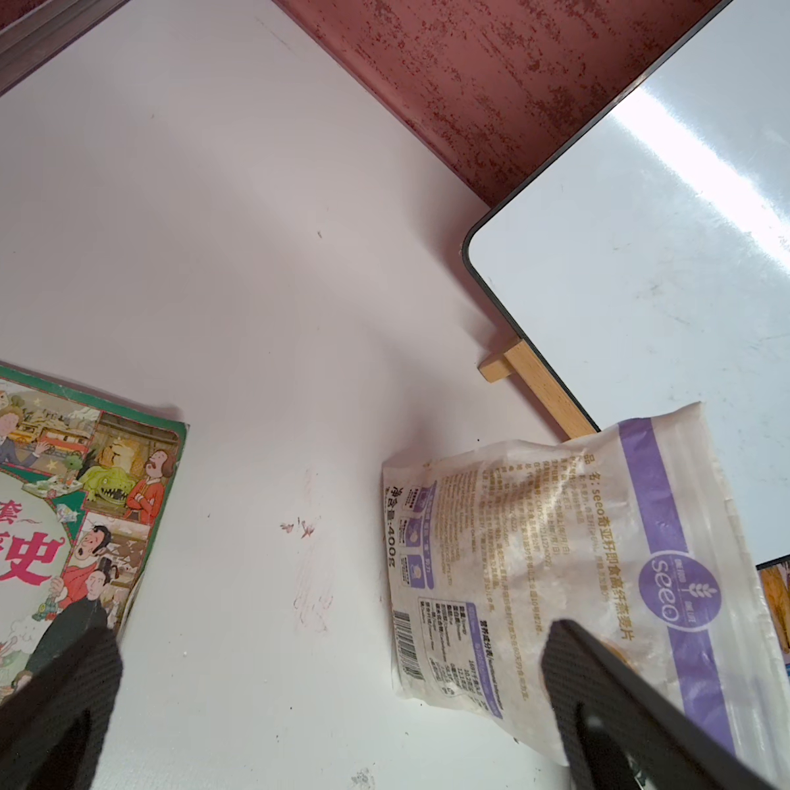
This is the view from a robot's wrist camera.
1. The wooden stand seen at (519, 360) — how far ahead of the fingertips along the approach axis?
The wooden stand seen at (519, 360) is 305 mm ahead.
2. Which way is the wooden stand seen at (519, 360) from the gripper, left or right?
Looks like right.
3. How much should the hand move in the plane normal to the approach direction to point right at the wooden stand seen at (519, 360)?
In gripper coordinates, pointing the fingers straight at the wooden stand seen at (519, 360) calls for a shift of 168 mm right and 67 mm down.
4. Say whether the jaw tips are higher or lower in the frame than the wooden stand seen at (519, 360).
In the frame, the jaw tips appear lower than the wooden stand seen at (519, 360).
